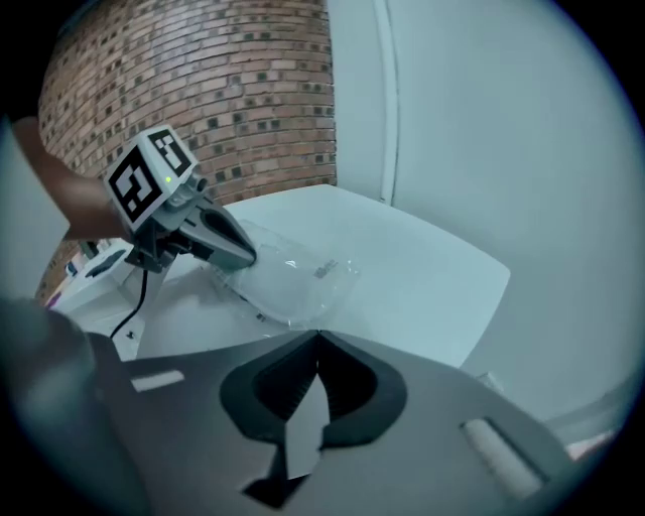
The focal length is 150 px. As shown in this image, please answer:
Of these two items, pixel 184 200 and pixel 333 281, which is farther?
pixel 333 281

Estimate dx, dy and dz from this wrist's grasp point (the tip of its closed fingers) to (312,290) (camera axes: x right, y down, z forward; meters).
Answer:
(-0.003, -0.009, 0.086)

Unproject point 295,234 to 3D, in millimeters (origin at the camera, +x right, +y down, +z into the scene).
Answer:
(-53, -48, 324)

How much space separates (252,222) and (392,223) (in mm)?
372

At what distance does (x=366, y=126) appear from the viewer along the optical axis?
0.475 metres

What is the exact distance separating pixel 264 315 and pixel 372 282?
0.144m

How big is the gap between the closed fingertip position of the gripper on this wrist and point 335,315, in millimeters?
63

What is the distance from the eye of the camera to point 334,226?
1.131 feet

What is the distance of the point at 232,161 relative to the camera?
583 mm

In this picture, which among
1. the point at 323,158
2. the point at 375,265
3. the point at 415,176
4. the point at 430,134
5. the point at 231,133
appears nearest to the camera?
the point at 375,265

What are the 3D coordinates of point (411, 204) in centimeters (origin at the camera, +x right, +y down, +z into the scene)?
(29.3, -16.8, 43.4)

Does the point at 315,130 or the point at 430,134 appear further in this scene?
the point at 315,130

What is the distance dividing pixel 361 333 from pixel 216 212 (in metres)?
0.234

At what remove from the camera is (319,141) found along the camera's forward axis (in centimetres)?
67.6

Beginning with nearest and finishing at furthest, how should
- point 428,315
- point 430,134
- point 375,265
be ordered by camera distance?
1. point 428,315
2. point 375,265
3. point 430,134

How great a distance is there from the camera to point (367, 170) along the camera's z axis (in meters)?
0.570

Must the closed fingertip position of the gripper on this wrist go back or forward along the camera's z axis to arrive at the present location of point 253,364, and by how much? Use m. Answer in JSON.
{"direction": "back", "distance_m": 0.047}

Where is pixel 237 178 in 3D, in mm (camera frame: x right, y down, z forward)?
(-398, -372, 633)

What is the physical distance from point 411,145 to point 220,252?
1.783 feet

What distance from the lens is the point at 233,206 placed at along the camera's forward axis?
59.0cm

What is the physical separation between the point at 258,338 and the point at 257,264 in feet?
0.349

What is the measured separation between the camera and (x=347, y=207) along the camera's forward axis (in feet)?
1.467

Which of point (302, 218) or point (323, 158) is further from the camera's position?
point (323, 158)

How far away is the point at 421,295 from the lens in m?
0.171

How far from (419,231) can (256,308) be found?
1.146 ft

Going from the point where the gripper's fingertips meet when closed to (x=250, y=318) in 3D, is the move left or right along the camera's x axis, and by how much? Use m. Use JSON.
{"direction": "left", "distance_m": 0.076}

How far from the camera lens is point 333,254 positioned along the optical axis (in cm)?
25.7
